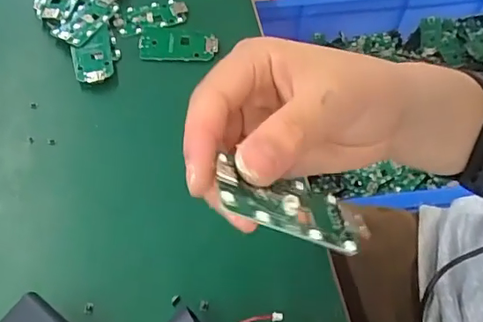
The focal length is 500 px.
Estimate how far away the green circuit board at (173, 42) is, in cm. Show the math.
Edge pixels: (138, 43), (218, 45)
Real size ~ 6.7 cm
Size in the image = sqrt((218 - 138)**2 + (45 - 43)**2) = 80 px
Depth = focal length * real size / size in the image = 500 * 6.7 / 80 = 41.9 cm
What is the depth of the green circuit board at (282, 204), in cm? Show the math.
Edge pixels: (215, 177), (367, 232)
Real size ~ 6.0 cm
Size in the image = sqrt((367 - 215)**2 + (232 - 177)**2) = 162 px
Depth = focal length * real size / size in the image = 500 * 6.0 / 162 = 18.5 cm
